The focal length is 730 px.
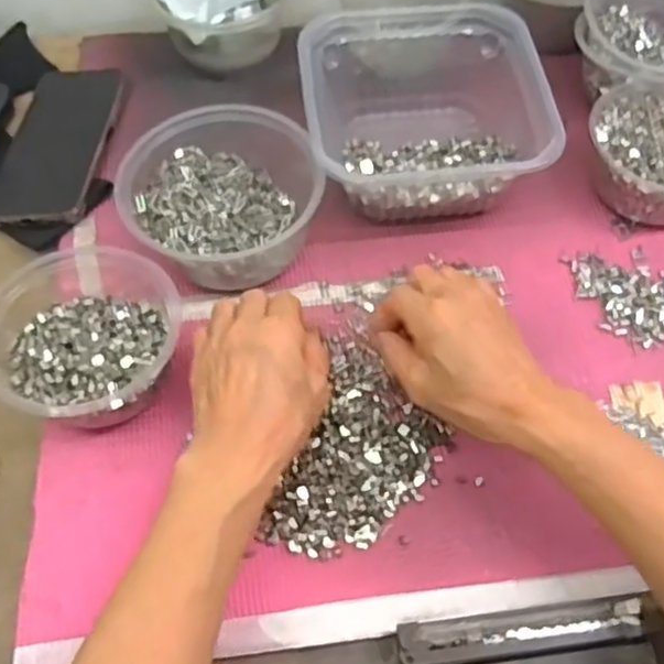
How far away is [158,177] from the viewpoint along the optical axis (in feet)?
1.703

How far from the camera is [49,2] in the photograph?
27.33 inches

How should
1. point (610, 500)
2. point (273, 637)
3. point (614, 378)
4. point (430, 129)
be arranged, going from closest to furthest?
point (610, 500), point (273, 637), point (614, 378), point (430, 129)

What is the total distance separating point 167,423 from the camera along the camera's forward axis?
47.1cm

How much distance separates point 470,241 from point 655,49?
0.765 feet

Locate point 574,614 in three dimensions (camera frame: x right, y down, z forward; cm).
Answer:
(13.3, 15.5, 38.7)

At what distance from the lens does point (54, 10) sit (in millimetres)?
701

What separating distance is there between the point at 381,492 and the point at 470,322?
0.399 ft

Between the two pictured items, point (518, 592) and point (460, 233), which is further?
point (460, 233)

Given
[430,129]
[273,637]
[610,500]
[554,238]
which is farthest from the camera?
[430,129]

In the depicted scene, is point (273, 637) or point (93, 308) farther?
point (93, 308)

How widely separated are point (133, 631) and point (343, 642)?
0.126 m

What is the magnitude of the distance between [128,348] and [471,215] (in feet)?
0.875

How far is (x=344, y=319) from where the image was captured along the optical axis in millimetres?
509

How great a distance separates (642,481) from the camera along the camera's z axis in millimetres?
348

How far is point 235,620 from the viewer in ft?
1.343

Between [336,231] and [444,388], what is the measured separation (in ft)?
0.638

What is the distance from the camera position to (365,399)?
0.474m

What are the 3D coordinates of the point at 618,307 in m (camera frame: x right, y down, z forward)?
(0.203, -0.017, 0.502)

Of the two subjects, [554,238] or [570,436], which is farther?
[554,238]

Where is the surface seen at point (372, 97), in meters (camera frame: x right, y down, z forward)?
(0.035, -0.193, 0.605)

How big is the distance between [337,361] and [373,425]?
0.187ft

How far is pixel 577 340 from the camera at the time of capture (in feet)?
1.630
